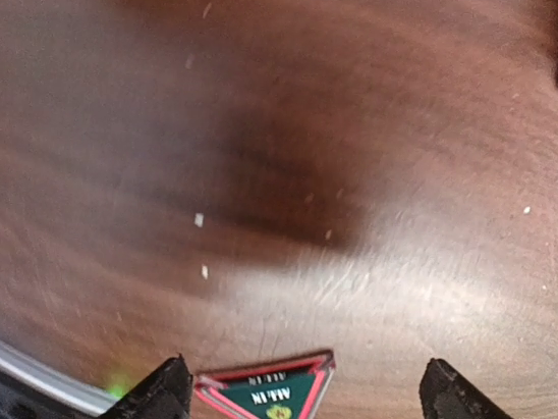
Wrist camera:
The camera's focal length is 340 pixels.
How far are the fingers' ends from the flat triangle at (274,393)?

~68 millimeters

